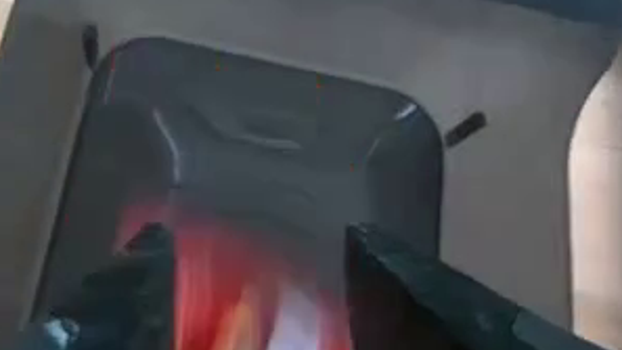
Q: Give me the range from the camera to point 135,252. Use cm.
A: That's 9.0 centimetres.
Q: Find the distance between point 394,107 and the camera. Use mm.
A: Roughly 229 millimetres from the viewpoint.
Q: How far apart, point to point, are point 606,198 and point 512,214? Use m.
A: Roughly 0.058 metres.
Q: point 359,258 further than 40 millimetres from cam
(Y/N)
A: Y
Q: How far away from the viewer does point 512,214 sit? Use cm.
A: Somewhere near 21.4 centimetres.
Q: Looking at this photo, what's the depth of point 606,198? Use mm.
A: It's roughly 254 millimetres from the lens.
